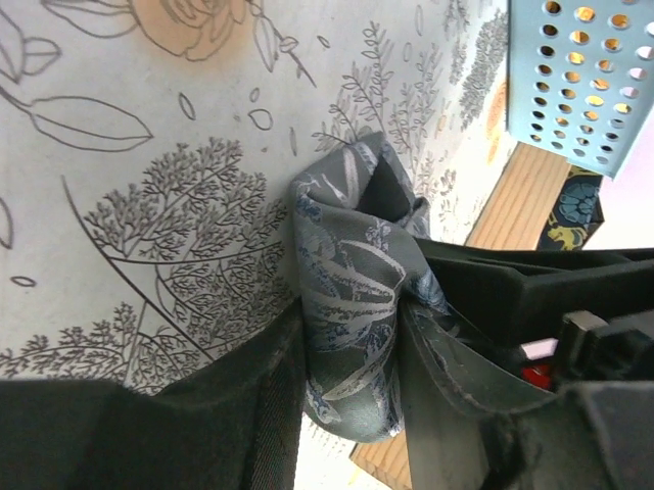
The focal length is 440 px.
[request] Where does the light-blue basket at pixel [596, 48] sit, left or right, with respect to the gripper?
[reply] right
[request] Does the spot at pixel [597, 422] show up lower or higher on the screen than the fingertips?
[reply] lower
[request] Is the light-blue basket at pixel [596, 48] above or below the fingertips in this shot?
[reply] above
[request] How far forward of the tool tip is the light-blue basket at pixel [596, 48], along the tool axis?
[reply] 13.6 cm
